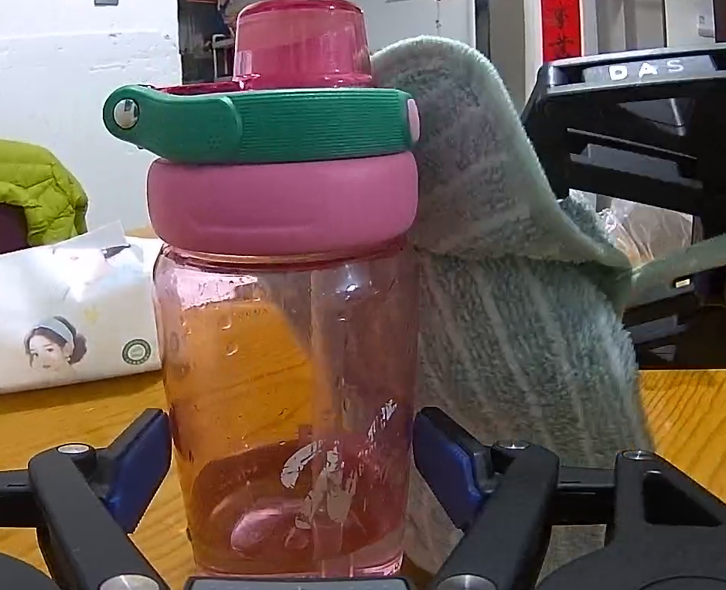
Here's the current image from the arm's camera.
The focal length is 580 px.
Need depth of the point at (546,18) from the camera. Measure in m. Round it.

2.39

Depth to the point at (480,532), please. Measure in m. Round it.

0.08

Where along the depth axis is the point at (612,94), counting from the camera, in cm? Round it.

13

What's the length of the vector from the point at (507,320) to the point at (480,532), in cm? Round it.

7

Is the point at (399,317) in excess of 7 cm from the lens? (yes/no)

Yes

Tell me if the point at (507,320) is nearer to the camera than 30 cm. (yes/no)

Yes

